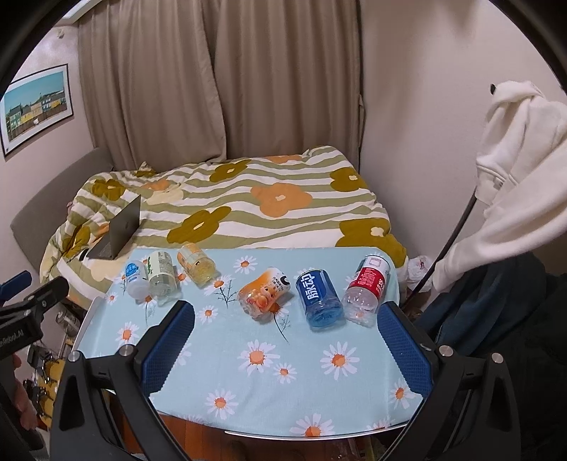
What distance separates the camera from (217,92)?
1.167 m

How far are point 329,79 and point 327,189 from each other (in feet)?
2.988

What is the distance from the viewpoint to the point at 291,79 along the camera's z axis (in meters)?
1.190

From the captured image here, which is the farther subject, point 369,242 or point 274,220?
point 274,220

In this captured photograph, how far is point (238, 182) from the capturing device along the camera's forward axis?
3.605 feet

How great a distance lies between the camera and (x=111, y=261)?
76.4cm

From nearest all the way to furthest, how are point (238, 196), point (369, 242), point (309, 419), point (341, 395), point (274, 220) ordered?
point (309, 419) → point (341, 395) → point (369, 242) → point (274, 220) → point (238, 196)

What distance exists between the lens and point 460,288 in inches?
9.34

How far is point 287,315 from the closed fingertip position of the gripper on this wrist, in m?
0.275

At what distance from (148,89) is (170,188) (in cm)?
87.8

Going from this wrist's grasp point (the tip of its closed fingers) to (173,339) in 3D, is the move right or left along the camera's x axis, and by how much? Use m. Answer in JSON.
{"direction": "left", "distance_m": 0.052}

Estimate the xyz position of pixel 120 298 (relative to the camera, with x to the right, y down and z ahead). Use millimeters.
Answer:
(-402, 139, 411)

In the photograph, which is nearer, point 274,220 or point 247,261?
point 247,261

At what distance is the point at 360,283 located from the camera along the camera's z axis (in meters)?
0.358

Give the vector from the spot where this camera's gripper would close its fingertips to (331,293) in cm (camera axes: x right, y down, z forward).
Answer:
(7.7, 4.8, 21.8)

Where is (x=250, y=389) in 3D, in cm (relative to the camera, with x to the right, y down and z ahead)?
(-5.3, 23.1, 28.1)

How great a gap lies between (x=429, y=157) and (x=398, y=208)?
1.185 feet

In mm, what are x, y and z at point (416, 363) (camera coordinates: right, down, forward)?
(55, 50, 67)

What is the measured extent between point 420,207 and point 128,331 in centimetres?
108.1

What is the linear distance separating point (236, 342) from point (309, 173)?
106.2 cm

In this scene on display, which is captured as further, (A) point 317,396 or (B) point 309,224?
(B) point 309,224

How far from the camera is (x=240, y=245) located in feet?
2.557

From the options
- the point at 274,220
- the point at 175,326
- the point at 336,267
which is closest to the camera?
the point at 175,326

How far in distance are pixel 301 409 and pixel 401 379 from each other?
168 millimetres

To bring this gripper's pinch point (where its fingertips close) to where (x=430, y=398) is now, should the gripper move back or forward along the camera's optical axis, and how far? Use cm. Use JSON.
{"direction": "back", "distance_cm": 8.5}

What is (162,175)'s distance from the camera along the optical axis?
55.33 inches

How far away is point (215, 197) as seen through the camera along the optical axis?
1080 millimetres
